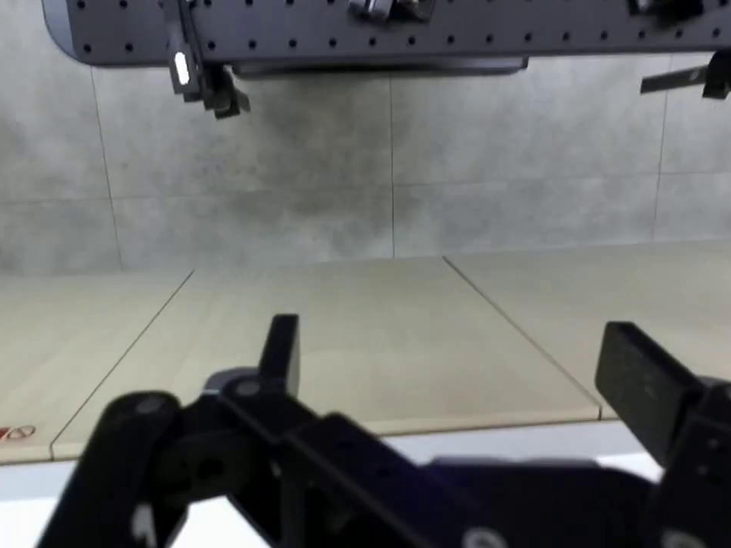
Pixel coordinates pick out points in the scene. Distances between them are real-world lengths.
Input: Could you work out the distance between the spot at (361, 221) and the spot at (563, 68)?
Output: approximately 463 millimeters
Input: Can you tell me which is farther away, the spot at (361, 221) or the spot at (65, 423)?
Output: the spot at (361, 221)
Input: For this image, determine the depth of the spot at (563, 68).
Output: approximately 1040 millimeters
